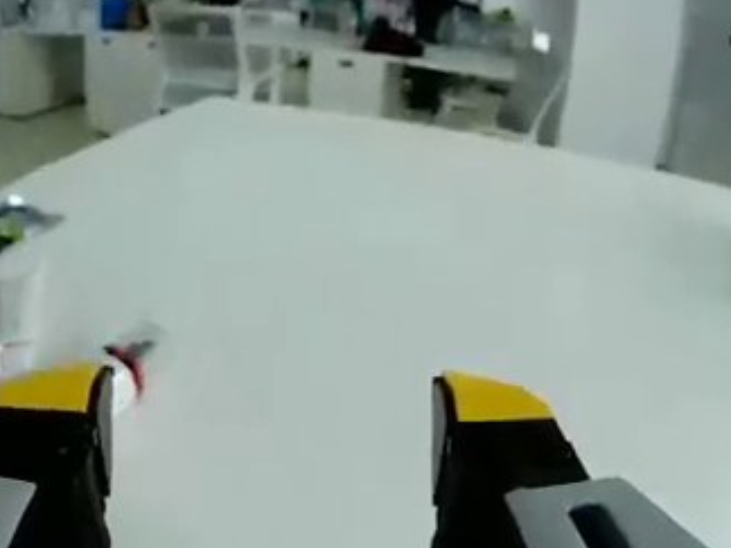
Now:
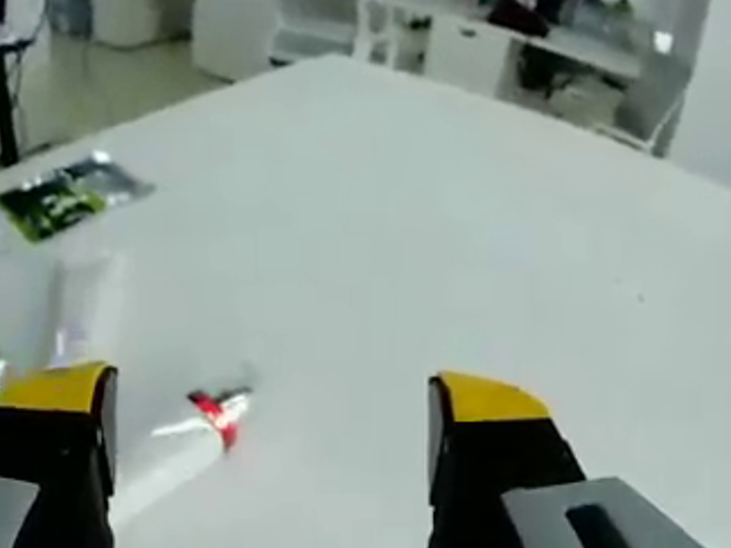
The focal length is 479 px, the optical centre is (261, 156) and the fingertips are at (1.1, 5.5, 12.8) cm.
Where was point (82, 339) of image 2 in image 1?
[20, 334]
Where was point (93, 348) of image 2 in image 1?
[31, 340]
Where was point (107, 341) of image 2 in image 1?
[38, 331]
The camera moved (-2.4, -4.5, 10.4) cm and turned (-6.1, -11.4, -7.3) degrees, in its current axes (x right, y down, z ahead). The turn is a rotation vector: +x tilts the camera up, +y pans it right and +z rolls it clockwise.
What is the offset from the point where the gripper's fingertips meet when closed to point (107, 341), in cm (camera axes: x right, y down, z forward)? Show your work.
In image 1: (38, 331)
Lens distortion: significant, but it mostly cancels in the depth
Without the rotation = (38, 331) rotated by (6.1, 11.4, 7.3) degrees = (135, 244)
Disparity in y = 244 − 341 = -97 px
Pixels from centre = 244 − 156 = 88 px
Depth = (focal length × move down − pixels from centre × move ahead) ÷ disparity = (479 × (-4.5) − 88 × 10.4) ÷ (-97) = (-2155.5 − 915.2) ÷ (-97) = -3070.7 ÷ (-97) = 31.7 cm
Right of the camera ≈ -11.2 cm
Down from the camera ≈ 13.5 cm
From the fingertips = (right, down, depth) − fingertips = (-11.2, 13.5, 31.7) − (1.1, 5.5, 12.8) = (-12.3, 8.0, 18.9) cm
Is that point where the fingertips would close? no
